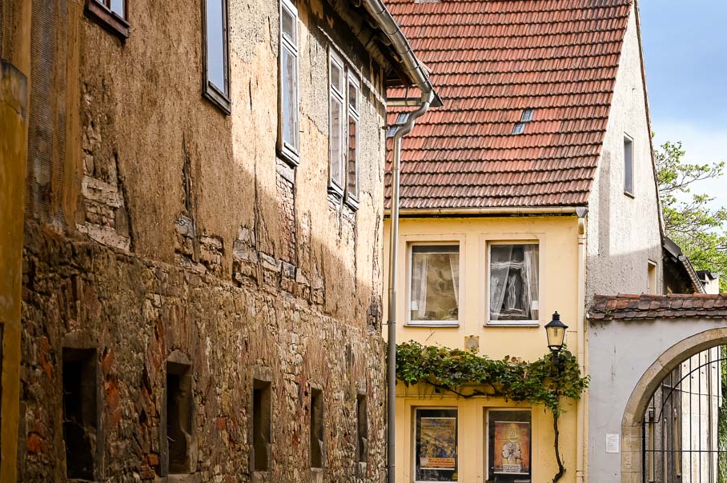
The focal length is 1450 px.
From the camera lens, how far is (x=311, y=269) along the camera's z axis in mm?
13955

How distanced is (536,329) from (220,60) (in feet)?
42.6

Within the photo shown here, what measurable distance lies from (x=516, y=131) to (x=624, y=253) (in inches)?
141

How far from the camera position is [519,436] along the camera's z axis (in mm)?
23042

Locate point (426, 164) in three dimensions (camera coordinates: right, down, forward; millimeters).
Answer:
(1057, -1299, 24373)

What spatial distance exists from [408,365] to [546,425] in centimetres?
238

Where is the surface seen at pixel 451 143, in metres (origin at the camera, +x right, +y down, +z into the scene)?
(1.50, -1.67, 24.72)

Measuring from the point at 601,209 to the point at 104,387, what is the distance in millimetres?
17130

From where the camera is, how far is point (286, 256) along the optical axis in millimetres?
12931

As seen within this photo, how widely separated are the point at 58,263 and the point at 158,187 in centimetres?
181

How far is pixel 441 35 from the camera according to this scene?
2699 cm

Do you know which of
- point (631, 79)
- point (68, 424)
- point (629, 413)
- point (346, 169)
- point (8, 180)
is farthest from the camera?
point (631, 79)

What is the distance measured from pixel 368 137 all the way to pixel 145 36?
7.92m

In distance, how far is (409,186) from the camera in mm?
23970

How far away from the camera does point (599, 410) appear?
898 inches

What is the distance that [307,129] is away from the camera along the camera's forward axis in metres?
13.8

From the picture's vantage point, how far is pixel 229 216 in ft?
36.4

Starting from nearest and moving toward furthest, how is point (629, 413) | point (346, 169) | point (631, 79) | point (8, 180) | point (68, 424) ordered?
point (8, 180) → point (68, 424) → point (346, 169) → point (629, 413) → point (631, 79)

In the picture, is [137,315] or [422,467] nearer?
[137,315]

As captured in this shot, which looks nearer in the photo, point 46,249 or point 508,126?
point 46,249

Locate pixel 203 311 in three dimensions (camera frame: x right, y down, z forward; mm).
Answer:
(-1126, 495, 10337)

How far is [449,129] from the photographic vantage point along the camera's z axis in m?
25.0

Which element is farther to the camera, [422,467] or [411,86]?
[422,467]
